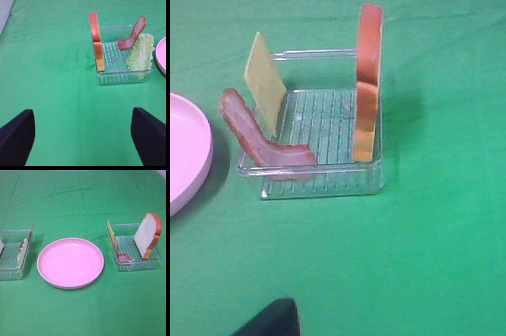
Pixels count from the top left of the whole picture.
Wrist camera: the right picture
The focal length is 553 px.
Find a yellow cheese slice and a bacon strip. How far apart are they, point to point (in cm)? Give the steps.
Yellow cheese slice: pixel (264, 77), depth ≈ 52.8 cm
Bacon strip: pixel (258, 134), depth ≈ 48.1 cm
Offset across the image ≈ 6.1 cm
Depth offset = 52.8 - 48.1 = 4.7 cm
Distance = sqrt(offset across the image^2 + depth offset^2) = sqrt(6.1^2 + 4.7^2) = 7.7 cm
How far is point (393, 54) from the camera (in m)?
0.619
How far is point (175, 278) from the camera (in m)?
0.434
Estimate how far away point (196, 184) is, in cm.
47.1
